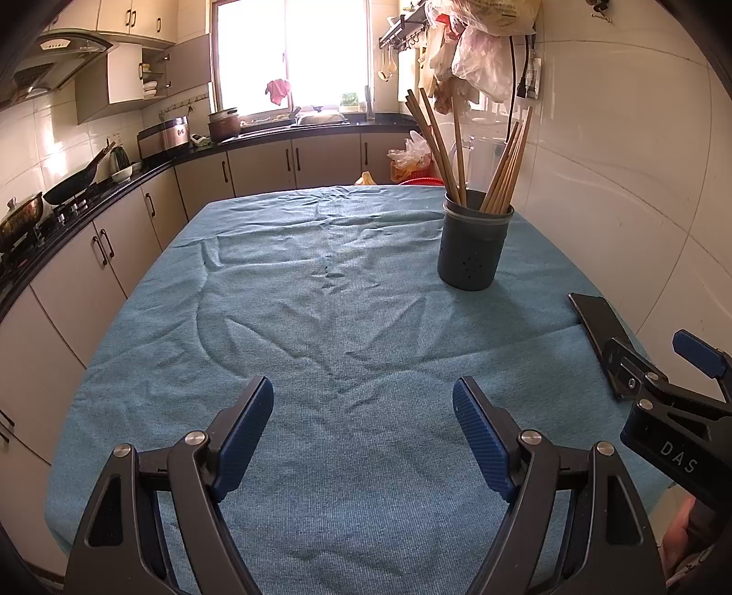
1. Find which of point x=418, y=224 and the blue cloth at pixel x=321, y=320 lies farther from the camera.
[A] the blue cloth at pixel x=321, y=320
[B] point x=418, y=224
[B] point x=418, y=224
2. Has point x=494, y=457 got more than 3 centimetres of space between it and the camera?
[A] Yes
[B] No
[A] Yes
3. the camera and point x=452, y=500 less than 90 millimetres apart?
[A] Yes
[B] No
[B] No
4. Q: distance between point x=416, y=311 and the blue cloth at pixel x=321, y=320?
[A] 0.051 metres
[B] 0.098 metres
[B] 0.098 metres
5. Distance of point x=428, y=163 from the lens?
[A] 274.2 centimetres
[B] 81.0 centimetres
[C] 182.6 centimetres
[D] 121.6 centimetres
[D] 121.6 centimetres
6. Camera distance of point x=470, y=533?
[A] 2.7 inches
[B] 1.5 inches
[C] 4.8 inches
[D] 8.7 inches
[C] 4.8 inches
